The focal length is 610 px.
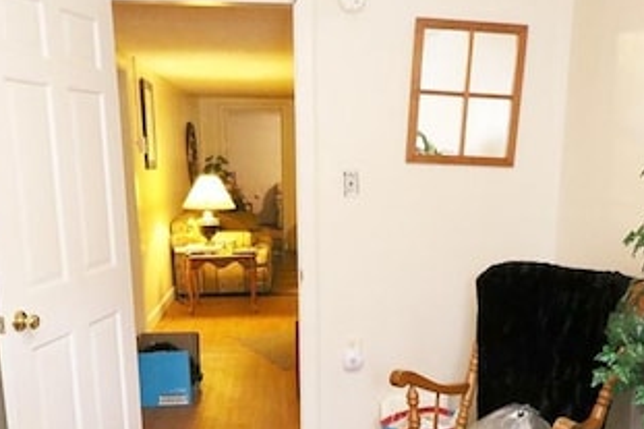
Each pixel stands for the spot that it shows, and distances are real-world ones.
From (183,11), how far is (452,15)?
4.67 feet

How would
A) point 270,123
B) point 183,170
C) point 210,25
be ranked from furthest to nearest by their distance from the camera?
point 270,123
point 183,170
point 210,25

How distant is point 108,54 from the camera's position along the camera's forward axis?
91.5 inches

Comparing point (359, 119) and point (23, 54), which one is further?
point (359, 119)

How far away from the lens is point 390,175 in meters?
2.50

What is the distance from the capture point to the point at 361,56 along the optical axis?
244cm

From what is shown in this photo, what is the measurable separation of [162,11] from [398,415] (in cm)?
228

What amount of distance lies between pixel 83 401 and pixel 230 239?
11.3ft

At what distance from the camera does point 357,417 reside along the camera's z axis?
8.50 ft

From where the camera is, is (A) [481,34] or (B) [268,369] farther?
(B) [268,369]

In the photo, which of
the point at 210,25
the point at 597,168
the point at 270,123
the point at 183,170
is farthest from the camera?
the point at 270,123

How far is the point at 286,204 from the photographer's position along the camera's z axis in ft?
25.5

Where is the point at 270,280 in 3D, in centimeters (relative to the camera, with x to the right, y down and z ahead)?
(-52, 67, 593)

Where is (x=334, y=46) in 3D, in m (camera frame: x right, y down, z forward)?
(0.04, -0.63, 2.42)

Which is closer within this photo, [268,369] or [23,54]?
[23,54]

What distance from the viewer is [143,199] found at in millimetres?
4577

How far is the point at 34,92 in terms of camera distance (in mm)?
1915

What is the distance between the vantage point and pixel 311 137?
245 centimetres

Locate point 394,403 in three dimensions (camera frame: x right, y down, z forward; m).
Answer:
(0.31, 0.81, 2.53)

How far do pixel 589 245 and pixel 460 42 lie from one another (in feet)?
3.02

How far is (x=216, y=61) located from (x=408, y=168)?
269cm

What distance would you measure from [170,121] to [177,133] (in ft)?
1.05

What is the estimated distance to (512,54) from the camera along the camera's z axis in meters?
2.49
